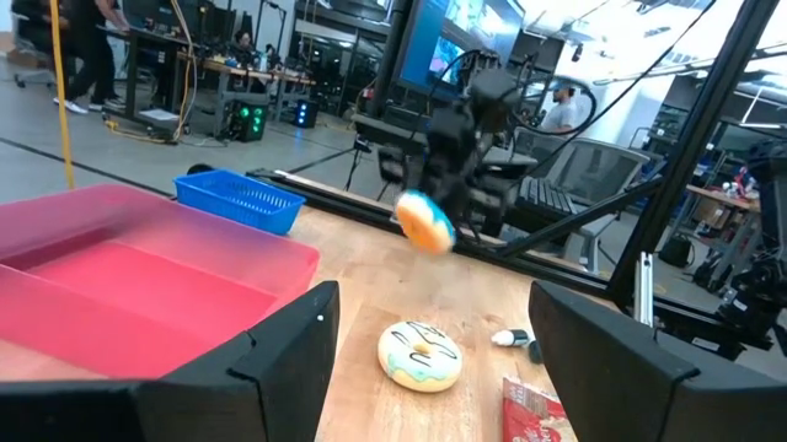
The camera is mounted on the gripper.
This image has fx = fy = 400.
Q: If we drive the gripper forward 0.4 meters, do the fingertips stop short of the point where they'd be even with the doughnut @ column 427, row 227?
A: no
Q: Should the gripper move down or up in the image to line up with the donut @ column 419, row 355?
A: down
Q: Relative to the donut @ column 419, row 355, where is the doughnut @ column 427, row 227 along the camera's left/right, up/down and forward/back axes? In m, please. Count right and up and forward as positive.
A: (+0.014, +0.118, +0.095)
